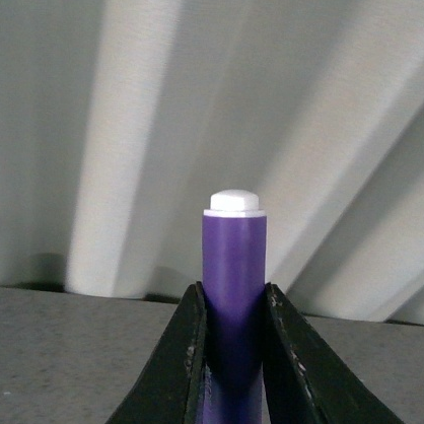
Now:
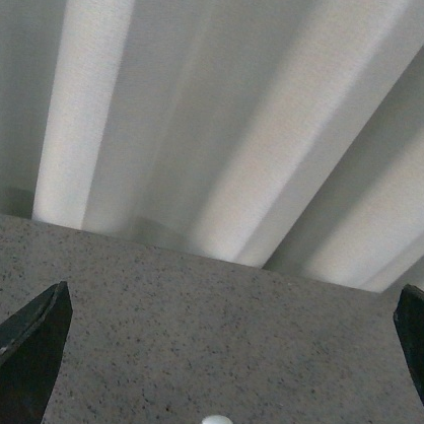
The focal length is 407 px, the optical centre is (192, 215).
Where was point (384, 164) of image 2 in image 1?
[378, 218]
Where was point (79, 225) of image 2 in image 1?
[110, 291]
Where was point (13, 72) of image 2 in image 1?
[43, 178]
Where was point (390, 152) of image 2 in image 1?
[381, 208]
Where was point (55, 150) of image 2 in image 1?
[84, 240]
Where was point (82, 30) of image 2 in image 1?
[103, 158]
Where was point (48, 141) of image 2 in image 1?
[78, 232]
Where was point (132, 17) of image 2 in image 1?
[145, 150]
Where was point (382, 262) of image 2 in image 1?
[383, 298]
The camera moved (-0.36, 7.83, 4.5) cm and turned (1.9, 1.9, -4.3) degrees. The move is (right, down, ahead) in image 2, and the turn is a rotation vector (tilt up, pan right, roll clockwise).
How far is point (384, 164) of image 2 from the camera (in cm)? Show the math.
In image 1: (378, 218)
Lens distortion: small
With the camera's turn undone = (378, 218) rotated by (-1.9, -1.9, 4.3) degrees = (361, 245)
Parallax in y = 245 - 164 = 81 px
Pixels from centre = 245 - 215 = 30 px
Depth = (focal length · move down - pixels from centre · move ahead) / parallax = (407 · 7.83 - 30 · 4.5) / 81 = (3186.81 - 135) / 81 = 3051.81 / 81 = 37.7 cm
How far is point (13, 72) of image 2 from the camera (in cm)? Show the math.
In image 1: (43, 178)
Lens distortion: small
With the camera's turn undone = (43, 178) rotated by (-1.9, -1.9, 4.3) degrees = (31, 180)
Parallax in y = 180 - 72 = 108 px
Pixels from centre = 180 - 215 = -35 px
Depth = (focal length · move down - pixels from centre · move ahead) / parallax = (407 · 7.83 - (-35) · 4.5) / 108 = (3186.81 - (-157.5)) / 108 = 3344.31 / 108 = 31.0 cm
